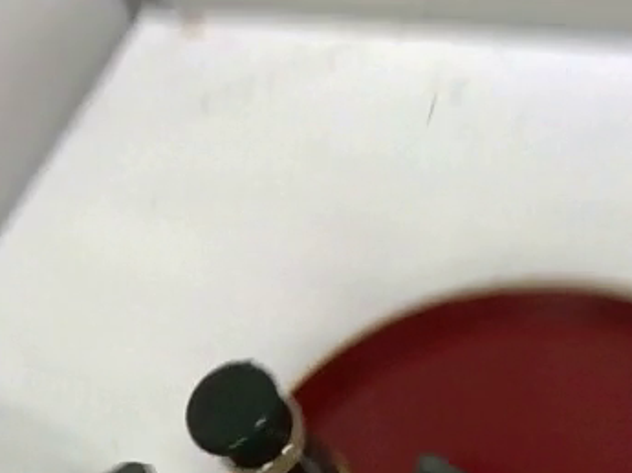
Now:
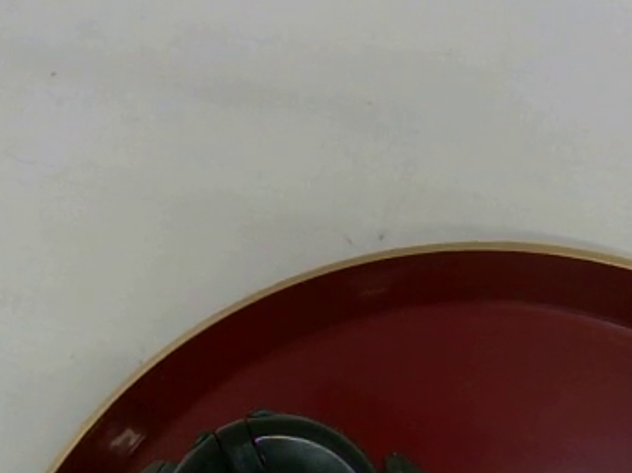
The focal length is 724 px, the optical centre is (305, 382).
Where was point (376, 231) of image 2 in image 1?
[497, 265]
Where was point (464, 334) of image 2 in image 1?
[550, 330]
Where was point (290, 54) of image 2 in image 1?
[449, 153]
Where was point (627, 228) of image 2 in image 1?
out of view
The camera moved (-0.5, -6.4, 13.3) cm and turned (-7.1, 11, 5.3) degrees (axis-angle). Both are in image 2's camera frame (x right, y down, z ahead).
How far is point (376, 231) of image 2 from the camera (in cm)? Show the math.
Same point in image 1: (497, 265)
Lens distortion: small
Without the rotation = (497, 265) rotated by (7.1, -11, -5.3) degrees = (342, 164)
Parallax in y = 164 - 231 = -67 px
Pixels from centre = 164 - 382 = -218 px
Depth = (focal length * move down - pixels from centre * move ahead) / parallax = (724 * (-6.4) - (-218) * 13.3) / (-67) = (-4633.6 - (-2899.4)) / (-67) = -1734.2 / (-67) = 25.9 cm
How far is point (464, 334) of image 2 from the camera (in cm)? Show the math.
Same point in image 1: (550, 330)
Lens distortion: small
Without the rotation = (550, 330) rotated by (7.1, -11, -5.3) degrees = (396, 227)
Parallax in y = 227 - 334 = -107 px
Pixels from centre = 227 - 382 = -155 px
Depth = (focal length * move down - pixels from centre * move ahead) / parallax = (724 * (-6.4) - (-155) * 13.3) / (-107) = (-4633.6 - (-2061.5)) / (-107) = -2572.1 / (-107) = 24.0 cm
